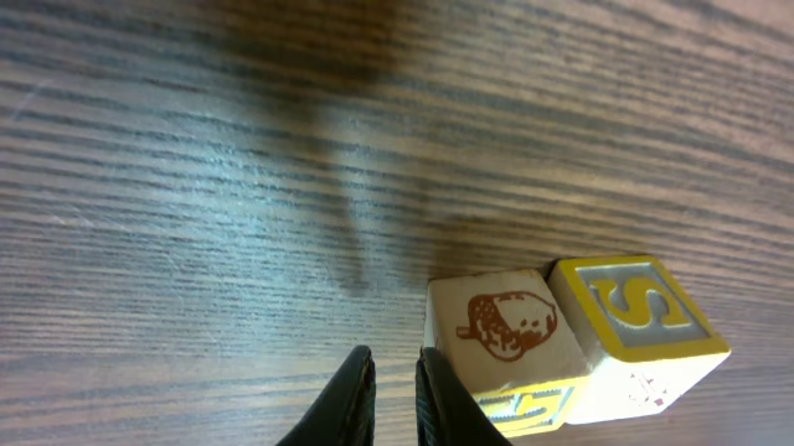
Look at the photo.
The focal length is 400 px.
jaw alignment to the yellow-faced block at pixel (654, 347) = 0.057 metres to the right / 0.011 metres up
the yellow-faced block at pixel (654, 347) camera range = 0.086 metres
